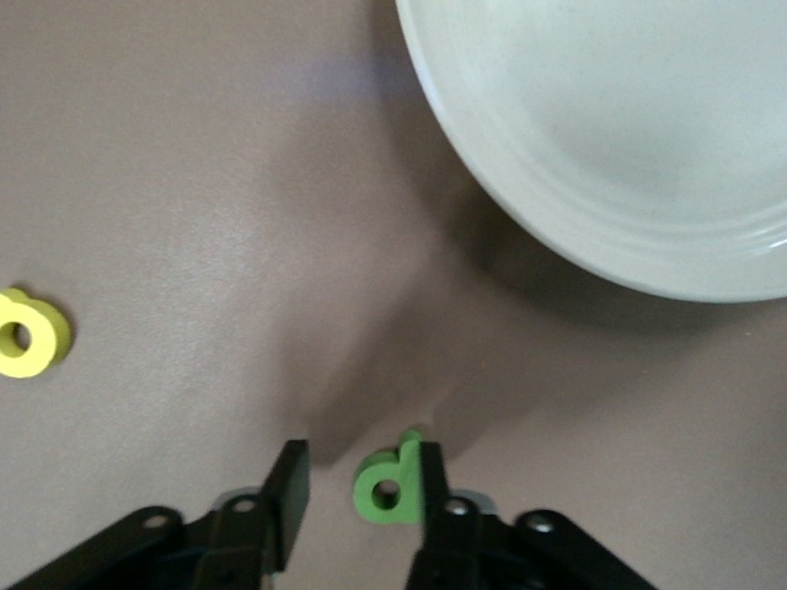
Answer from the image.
fingertips to the plate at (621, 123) (millimetres)	141
